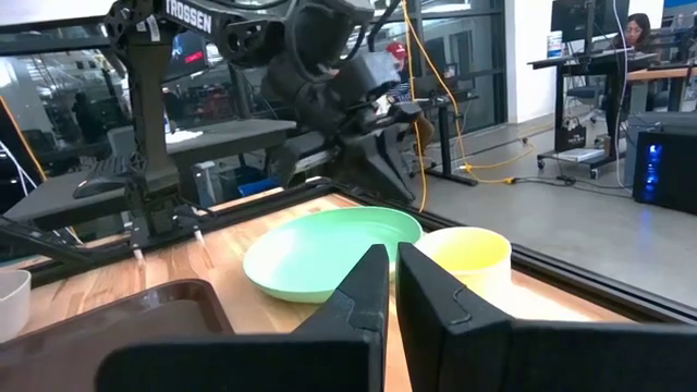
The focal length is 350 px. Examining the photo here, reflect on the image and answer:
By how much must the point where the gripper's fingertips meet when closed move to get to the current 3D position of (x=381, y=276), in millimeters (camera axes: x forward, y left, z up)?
(-30, 4, 0)

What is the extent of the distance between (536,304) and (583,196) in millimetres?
2703

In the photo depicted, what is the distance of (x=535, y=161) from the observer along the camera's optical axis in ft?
11.41

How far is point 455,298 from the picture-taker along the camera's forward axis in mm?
68

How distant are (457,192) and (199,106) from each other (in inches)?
99.27

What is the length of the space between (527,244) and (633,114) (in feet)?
4.33

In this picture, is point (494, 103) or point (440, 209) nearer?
point (440, 209)

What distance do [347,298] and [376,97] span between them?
305mm

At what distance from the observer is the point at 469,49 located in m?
4.46

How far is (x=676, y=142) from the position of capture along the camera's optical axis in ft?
7.04

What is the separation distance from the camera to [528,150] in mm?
3805

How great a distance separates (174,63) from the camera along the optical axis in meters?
1.06

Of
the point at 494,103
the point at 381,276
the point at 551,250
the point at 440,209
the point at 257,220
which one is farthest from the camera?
the point at 494,103

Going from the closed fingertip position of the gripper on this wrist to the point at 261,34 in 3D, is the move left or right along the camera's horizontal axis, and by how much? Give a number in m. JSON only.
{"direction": "left", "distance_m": 0.107}

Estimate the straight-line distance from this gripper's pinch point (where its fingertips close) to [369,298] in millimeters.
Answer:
42

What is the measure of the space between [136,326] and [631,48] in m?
3.39

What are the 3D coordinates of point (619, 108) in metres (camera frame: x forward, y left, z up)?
(2.753, -2.087, 0.676)

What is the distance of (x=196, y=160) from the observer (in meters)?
1.02

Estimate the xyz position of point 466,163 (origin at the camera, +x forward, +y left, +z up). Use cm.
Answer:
(372.6, -118.3, 31.8)

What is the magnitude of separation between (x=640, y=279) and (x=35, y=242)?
2.20m

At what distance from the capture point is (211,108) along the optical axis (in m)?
3.37

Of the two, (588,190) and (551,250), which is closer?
(551,250)

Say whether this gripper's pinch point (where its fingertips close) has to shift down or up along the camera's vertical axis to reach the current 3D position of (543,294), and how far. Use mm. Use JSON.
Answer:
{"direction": "down", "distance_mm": 91}

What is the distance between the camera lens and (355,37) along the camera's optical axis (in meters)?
0.36

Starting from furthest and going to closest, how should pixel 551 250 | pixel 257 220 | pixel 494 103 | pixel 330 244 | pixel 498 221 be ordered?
pixel 494 103
pixel 498 221
pixel 551 250
pixel 257 220
pixel 330 244

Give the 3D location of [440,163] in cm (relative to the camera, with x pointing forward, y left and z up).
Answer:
(359.7, -87.5, 30.7)

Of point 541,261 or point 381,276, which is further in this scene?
point 541,261
